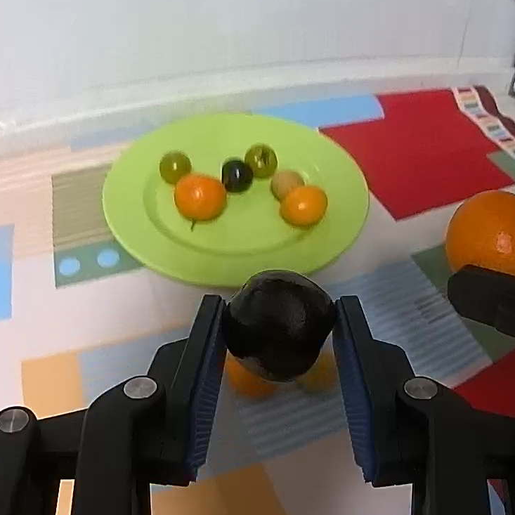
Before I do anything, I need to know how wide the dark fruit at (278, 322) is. It's about 3 centimetres across.
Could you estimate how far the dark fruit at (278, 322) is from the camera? Maybe 10 centimetres.
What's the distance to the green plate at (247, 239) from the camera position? I'd say 32 centimetres.
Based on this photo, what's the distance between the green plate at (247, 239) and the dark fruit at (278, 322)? approx 22 centimetres
